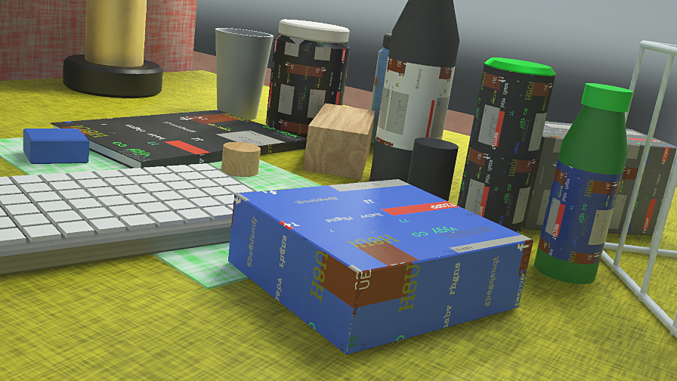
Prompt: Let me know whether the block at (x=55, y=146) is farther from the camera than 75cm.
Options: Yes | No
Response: No

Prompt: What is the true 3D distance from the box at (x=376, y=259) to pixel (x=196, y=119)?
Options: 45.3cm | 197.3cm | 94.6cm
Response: 45.3cm

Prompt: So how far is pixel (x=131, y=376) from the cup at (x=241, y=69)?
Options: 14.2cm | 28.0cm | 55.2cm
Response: 55.2cm

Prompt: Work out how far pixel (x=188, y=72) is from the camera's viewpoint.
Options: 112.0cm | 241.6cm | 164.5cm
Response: 112.0cm

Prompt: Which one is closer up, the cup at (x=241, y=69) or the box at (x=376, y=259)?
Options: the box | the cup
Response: the box

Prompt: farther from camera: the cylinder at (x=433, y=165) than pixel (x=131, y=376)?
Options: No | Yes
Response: Yes

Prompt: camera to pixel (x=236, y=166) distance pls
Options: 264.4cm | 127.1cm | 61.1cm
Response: 61.1cm

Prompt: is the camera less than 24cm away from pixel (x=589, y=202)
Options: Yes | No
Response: No

